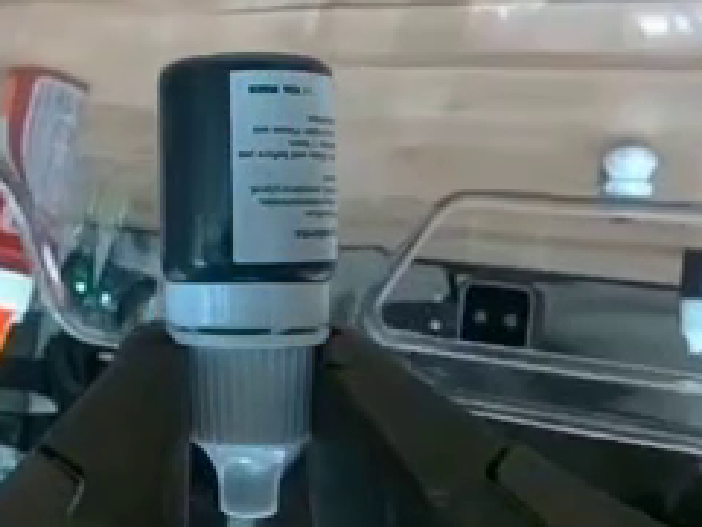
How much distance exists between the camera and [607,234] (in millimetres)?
492

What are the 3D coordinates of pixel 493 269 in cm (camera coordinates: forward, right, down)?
(62.1, 8.5, 0.3)

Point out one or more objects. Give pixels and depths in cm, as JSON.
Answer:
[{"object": "bottle", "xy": [249, 196], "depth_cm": 9.5}]

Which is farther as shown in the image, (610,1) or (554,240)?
(554,240)

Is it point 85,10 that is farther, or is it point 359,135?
point 359,135

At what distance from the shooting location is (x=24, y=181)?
1.161 feet

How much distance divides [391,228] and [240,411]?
1.525 ft

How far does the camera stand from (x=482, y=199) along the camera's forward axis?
46.2cm

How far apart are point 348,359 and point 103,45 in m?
0.260

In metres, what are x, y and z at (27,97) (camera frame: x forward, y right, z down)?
(0.358, -0.128, -0.066)

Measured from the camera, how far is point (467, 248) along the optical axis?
0.580 meters

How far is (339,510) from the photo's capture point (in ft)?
0.294

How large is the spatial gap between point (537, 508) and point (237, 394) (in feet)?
0.116

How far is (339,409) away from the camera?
88 mm

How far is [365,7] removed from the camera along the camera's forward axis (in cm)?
26.8

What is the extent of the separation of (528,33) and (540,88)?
0.041 metres

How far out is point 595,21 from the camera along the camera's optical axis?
0.260 meters
